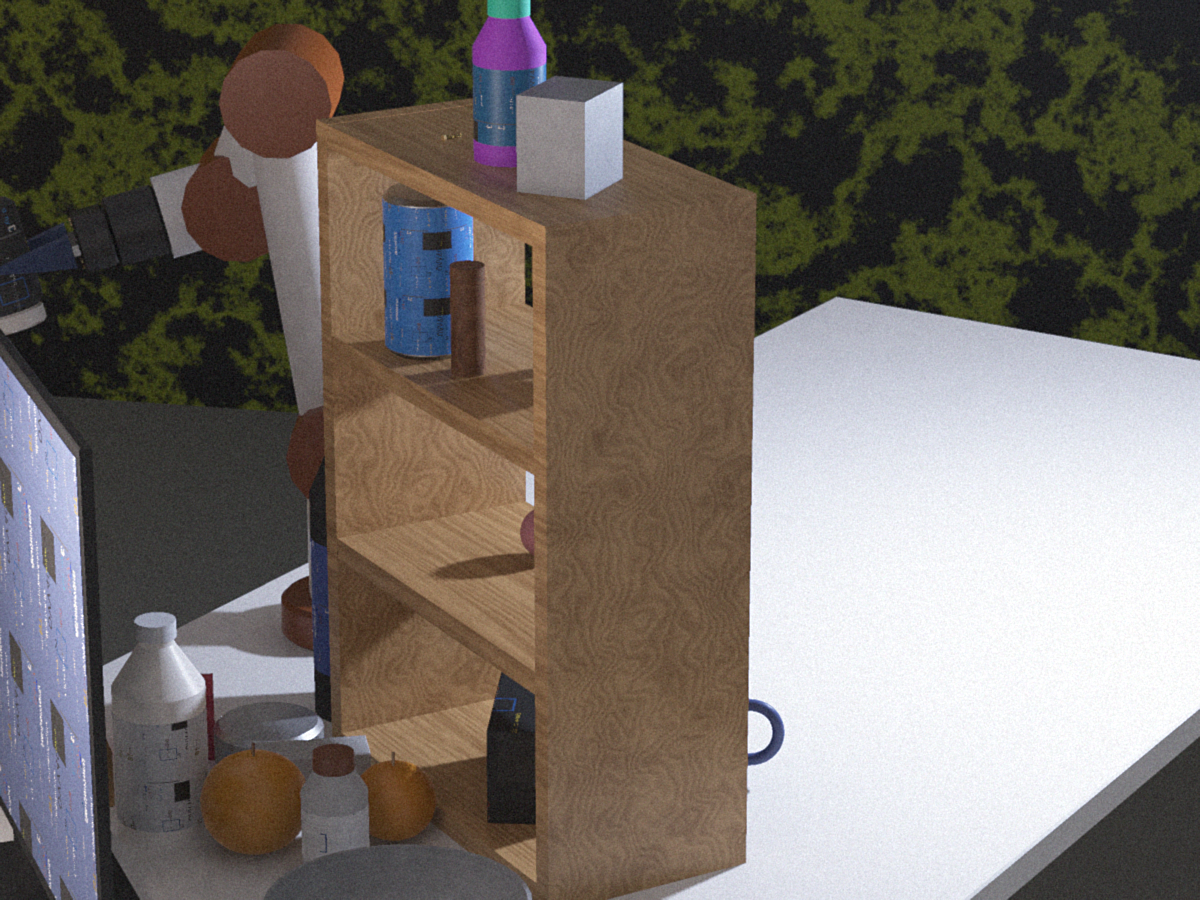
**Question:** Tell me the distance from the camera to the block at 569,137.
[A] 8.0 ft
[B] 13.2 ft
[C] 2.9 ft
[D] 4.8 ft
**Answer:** A

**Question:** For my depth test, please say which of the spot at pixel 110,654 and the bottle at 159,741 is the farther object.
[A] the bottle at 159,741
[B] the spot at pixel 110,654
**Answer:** B

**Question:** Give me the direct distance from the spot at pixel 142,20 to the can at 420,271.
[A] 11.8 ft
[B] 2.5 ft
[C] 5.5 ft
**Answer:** A

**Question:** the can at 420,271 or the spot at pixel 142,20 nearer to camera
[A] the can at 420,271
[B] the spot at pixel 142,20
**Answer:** A

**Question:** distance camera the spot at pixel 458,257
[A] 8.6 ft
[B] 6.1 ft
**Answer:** A

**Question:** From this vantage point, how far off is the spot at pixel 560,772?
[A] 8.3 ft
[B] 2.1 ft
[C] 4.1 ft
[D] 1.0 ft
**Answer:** A

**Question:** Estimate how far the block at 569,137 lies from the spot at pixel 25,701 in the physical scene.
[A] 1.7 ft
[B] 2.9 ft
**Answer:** A

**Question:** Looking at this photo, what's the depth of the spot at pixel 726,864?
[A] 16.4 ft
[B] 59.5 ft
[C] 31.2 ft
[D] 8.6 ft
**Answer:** D

